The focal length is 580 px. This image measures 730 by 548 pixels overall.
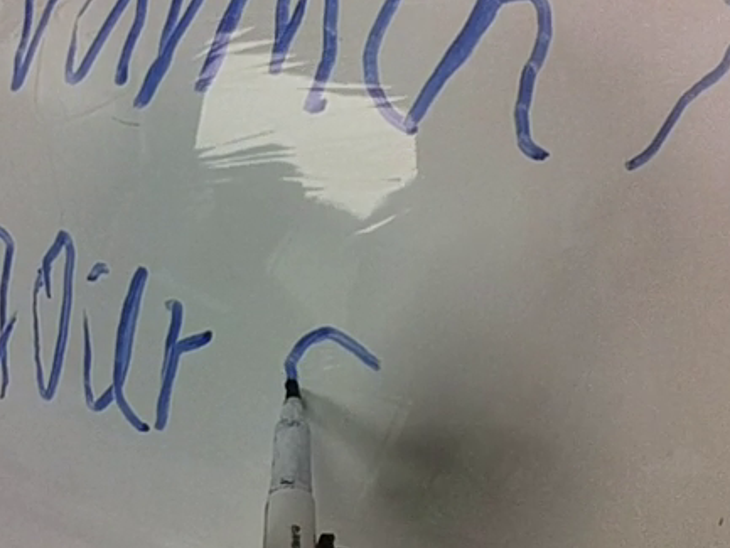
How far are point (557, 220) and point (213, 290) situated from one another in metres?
0.081

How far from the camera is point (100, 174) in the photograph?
13.4 cm

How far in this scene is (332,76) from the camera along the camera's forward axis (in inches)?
4.70

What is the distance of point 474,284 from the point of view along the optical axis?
0.125 m

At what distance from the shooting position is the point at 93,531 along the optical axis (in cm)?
16.5

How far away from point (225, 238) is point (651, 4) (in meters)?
0.109

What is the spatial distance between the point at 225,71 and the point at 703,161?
0.107 metres

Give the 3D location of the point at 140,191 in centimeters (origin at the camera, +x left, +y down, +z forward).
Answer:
(5.4, -2.0, 13.3)

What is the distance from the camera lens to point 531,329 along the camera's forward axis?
12.5 cm

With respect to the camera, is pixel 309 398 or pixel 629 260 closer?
pixel 629 260

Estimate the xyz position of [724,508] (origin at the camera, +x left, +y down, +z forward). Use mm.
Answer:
(-98, 60, 127)

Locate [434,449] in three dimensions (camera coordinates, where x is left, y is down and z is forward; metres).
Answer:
(-0.017, 0.042, 0.136)

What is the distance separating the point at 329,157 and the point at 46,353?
101 mm

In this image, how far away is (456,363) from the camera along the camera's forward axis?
13.0cm

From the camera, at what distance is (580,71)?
0.364 feet

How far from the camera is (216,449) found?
14.7 cm

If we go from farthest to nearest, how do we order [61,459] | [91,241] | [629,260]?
[61,459] → [91,241] → [629,260]

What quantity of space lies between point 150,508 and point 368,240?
4.16 inches

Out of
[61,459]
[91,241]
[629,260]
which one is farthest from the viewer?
[61,459]

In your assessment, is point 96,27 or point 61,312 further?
point 61,312

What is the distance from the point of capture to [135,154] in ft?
0.429

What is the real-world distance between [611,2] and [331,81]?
0.063 metres
